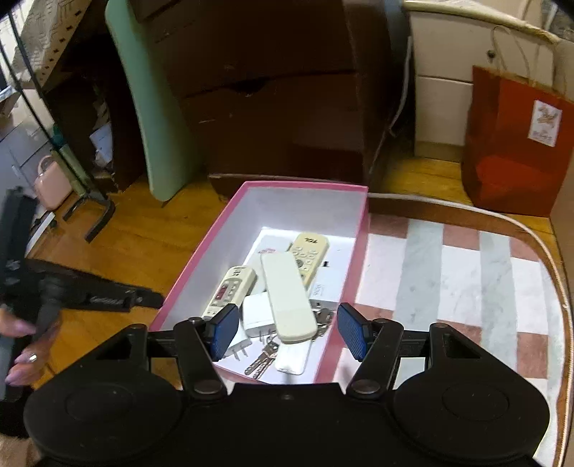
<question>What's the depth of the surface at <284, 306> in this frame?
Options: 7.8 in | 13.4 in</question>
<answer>13.4 in</answer>
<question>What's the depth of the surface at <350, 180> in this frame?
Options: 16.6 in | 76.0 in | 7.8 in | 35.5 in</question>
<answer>16.6 in</answer>
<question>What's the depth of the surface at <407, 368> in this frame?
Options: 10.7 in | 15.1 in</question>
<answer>10.7 in</answer>
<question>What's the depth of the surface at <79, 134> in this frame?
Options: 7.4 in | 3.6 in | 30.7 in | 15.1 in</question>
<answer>30.7 in</answer>
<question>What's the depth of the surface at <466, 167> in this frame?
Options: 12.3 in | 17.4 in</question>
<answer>17.4 in</answer>
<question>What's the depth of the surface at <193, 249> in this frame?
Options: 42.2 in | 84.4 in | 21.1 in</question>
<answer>21.1 in</answer>
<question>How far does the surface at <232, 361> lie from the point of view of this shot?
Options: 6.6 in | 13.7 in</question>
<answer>13.7 in</answer>
